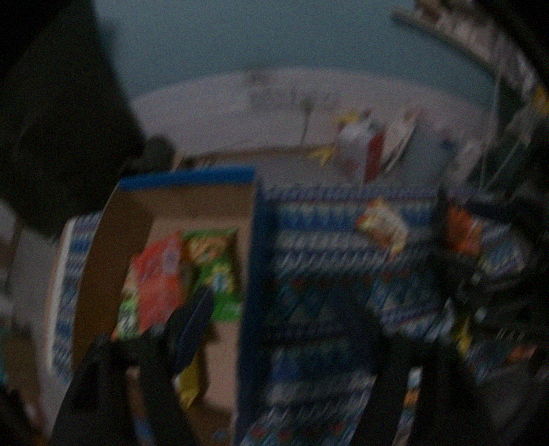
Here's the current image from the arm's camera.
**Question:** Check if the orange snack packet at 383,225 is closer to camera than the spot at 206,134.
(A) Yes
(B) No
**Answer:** (A)

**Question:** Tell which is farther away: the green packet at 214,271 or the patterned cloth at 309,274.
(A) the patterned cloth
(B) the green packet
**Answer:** (A)

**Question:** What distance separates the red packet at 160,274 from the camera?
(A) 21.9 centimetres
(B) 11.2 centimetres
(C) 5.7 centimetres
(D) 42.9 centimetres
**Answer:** (A)

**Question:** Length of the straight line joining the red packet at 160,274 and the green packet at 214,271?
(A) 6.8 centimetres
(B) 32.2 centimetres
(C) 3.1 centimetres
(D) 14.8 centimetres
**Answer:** (A)

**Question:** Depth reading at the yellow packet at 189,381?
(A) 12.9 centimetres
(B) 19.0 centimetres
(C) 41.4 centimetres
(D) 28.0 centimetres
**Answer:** (B)

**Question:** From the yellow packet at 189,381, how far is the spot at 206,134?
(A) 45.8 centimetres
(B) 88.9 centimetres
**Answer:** (B)

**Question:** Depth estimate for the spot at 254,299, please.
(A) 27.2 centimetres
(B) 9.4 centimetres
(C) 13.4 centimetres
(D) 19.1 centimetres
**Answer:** (D)

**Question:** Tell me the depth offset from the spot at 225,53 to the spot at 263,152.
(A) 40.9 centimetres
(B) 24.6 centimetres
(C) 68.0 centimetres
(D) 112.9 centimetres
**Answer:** (A)

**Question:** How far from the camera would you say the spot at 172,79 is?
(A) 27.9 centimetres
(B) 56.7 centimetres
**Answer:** (B)

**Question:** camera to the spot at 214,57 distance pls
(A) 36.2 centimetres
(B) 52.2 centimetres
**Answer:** (B)

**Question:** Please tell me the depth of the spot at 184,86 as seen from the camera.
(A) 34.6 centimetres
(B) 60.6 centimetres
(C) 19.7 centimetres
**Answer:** (B)

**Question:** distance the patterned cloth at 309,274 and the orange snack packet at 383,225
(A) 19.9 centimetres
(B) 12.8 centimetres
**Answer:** (B)

